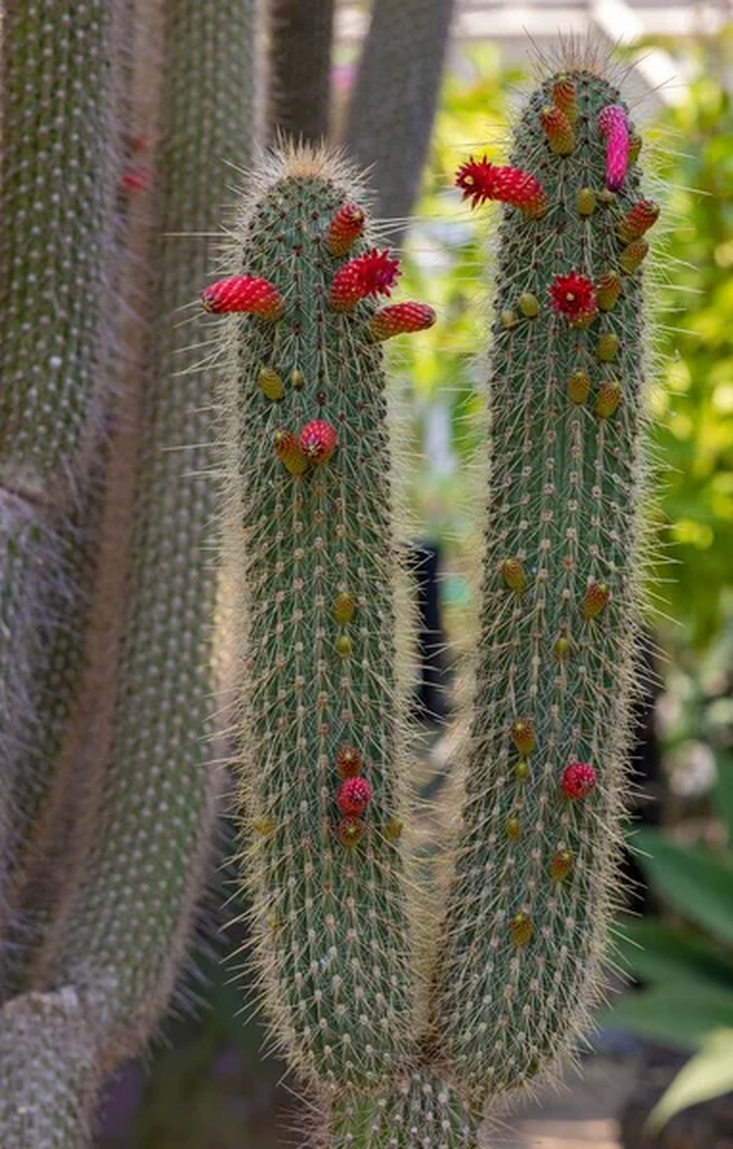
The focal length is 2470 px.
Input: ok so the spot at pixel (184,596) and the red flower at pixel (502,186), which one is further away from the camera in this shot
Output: The spot at pixel (184,596) lies farther out.
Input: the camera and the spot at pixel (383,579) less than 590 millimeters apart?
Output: no
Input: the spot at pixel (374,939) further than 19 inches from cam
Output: yes
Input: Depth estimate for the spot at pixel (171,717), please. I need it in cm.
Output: Approximately 135.9 centimeters.
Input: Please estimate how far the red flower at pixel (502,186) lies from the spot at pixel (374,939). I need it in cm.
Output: My estimate is 32.0 centimeters.
